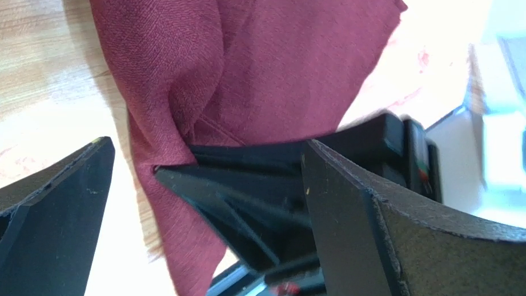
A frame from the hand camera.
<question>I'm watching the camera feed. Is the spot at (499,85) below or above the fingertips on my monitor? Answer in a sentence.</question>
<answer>In the photo, the spot at (499,85) is above the fingertips.</answer>
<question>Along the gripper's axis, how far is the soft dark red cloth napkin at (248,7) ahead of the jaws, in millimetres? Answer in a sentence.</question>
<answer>The gripper's remaining advance to be level with the soft dark red cloth napkin at (248,7) is 109 millimetres.</answer>
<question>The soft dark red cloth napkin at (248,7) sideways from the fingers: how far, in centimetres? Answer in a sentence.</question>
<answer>The left/right displacement of the soft dark red cloth napkin at (248,7) relative to the tool tip is 2.4 centimetres right.</answer>
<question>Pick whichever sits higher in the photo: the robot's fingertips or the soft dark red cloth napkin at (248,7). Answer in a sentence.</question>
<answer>In the photo, the soft dark red cloth napkin at (248,7) appears higher than the robot's fingertips.</answer>
